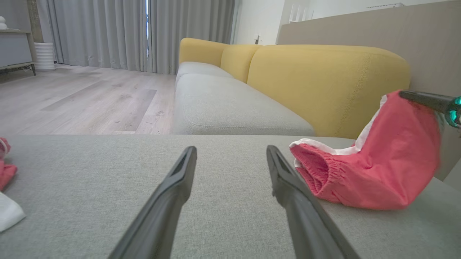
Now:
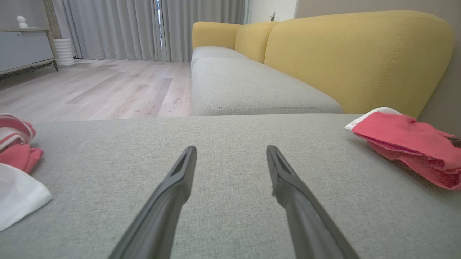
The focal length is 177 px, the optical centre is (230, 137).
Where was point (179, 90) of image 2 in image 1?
[163, 102]
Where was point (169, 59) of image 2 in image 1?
[155, 71]
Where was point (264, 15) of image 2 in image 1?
[249, 37]
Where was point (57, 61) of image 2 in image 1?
[36, 65]
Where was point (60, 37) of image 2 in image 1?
[42, 41]
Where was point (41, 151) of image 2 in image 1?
[15, 168]
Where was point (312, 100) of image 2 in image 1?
[287, 122]
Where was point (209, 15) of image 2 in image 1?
[197, 31]
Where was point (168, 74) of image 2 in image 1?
[152, 85]
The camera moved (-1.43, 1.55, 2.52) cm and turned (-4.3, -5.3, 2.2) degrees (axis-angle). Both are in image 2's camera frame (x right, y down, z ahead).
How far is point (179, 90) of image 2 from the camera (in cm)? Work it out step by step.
Same point in image 1: (163, 102)
Lens distortion: small
Without the rotation = (163, 102) rotated by (4.3, 5.3, -2.2) degrees = (179, 92)
Shift in y = 92 − 90 = 2 px, too small to triangulate
Depth by eye ≈ 179.1 cm
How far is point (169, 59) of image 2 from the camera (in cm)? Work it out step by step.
Same point in image 1: (155, 71)
Lens distortion: small
Without the rotation = (155, 71) rotated by (4.3, 5.3, -2.2) degrees = (169, 61)
Shift in y = 61 − 59 = 2 px, too small to triangulate
Depth by eye ≈ 329.6 cm
